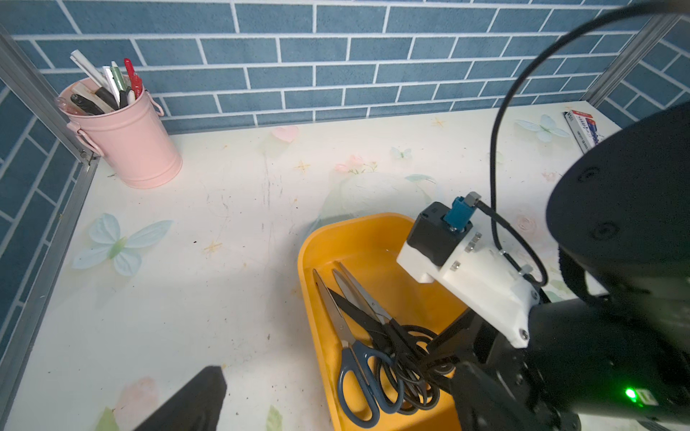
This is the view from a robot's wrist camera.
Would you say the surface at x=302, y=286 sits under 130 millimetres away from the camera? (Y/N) N
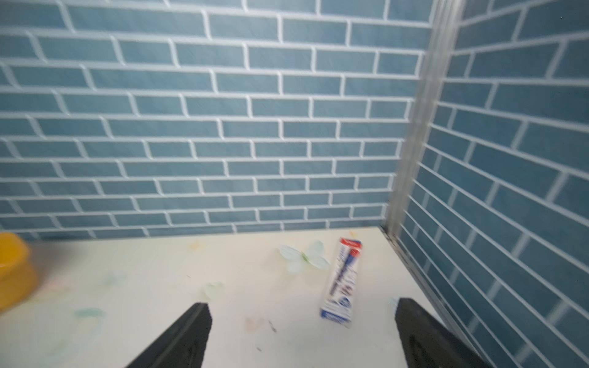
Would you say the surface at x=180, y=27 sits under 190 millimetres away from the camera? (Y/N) N
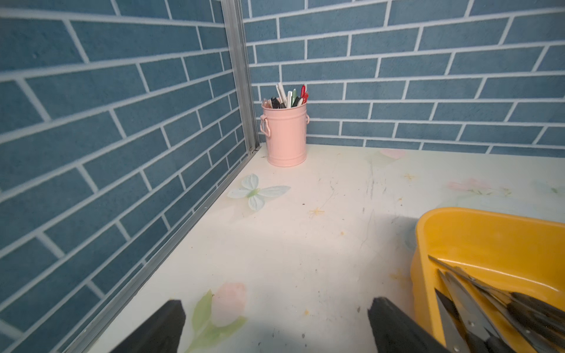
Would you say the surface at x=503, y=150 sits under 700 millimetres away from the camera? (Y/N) Y
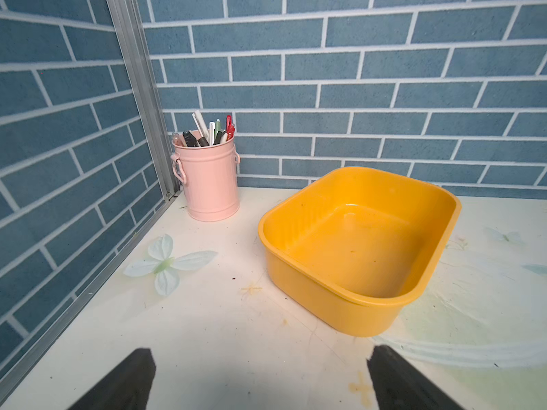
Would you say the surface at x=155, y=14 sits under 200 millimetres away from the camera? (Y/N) N
